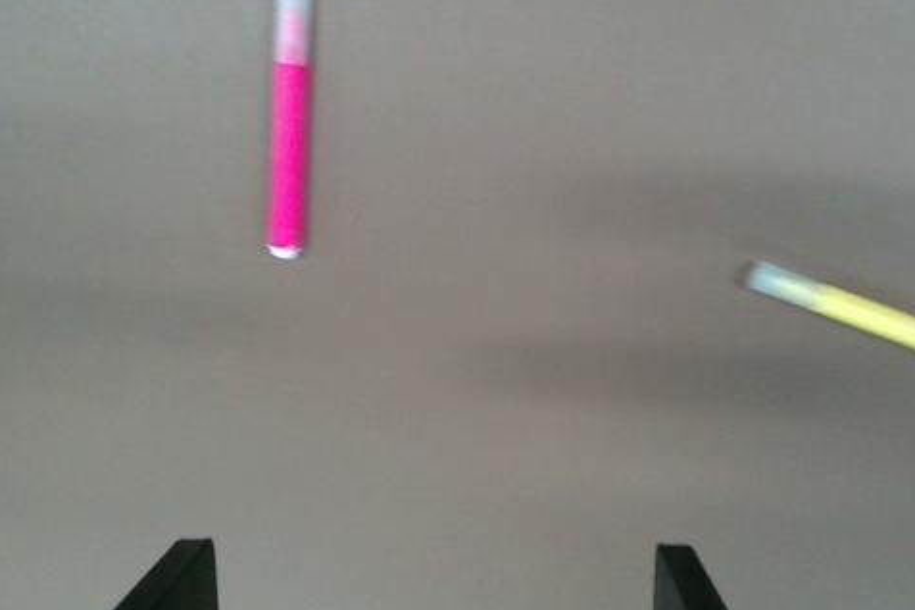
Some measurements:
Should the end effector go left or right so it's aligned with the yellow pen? right
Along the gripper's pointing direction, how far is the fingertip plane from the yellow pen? 22.4 centimetres
